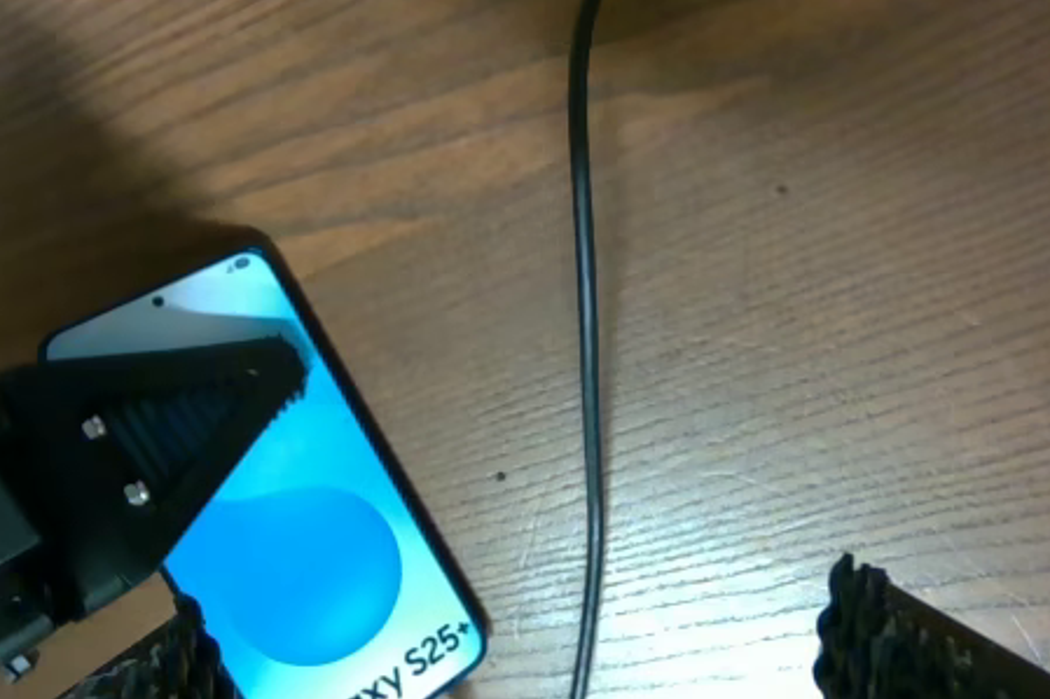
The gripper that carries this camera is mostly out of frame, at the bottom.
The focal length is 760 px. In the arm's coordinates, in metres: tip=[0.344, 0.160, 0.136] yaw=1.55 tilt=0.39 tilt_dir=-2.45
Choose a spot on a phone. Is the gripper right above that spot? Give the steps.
Phone: pixel (314, 569)
Going straight down, the gripper lands at: (622, 443)
Error right in the image: about -0.098 m
Error up in the image: about -0.046 m
Image right, in the arm's axes = (cos(yaw), sin(yaw)) = (cos(1.55), sin(1.55)) = (0.021, 1.000)
Image up, in the arm's axes = (-sin(yaw), cos(yaw)) = (-1.000, 0.021)
Move = error right * image right + error up * image up = -0.098 * (0.021, 1.000) + (-0.046) * (-1.000, 0.021) = (0.044, -0.099) m
New position = tip + move = (0.344, 0.160) + (0.044, -0.099) = (0.388, 0.061) m
Distance to move = sqrt(0.044^2 + (-0.099)^2) = 0.108 m
Lined up (within 0.02 m)? 0.108 >= 0.02, so no
